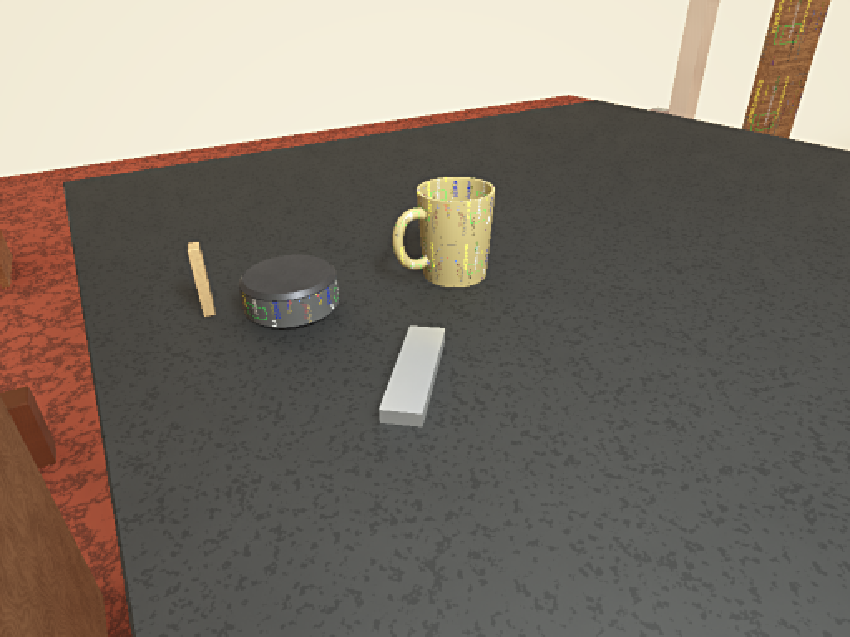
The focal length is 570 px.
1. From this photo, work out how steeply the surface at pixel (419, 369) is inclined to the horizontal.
roughly 0 deg
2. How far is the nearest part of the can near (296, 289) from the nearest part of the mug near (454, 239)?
roughly 2 in
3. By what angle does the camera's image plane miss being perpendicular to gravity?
roughly 59 deg
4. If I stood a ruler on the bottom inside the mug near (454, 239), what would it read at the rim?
roughly 3 in
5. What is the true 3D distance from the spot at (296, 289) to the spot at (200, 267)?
roughly 3 in
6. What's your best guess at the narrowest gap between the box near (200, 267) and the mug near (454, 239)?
roughly 7 in
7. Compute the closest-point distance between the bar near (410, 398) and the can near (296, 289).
roughly 3 in
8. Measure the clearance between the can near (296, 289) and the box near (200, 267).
roughly 1 in
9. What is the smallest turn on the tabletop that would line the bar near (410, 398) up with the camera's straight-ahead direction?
roughly 11 deg
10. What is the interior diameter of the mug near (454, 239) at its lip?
roughly 3 in
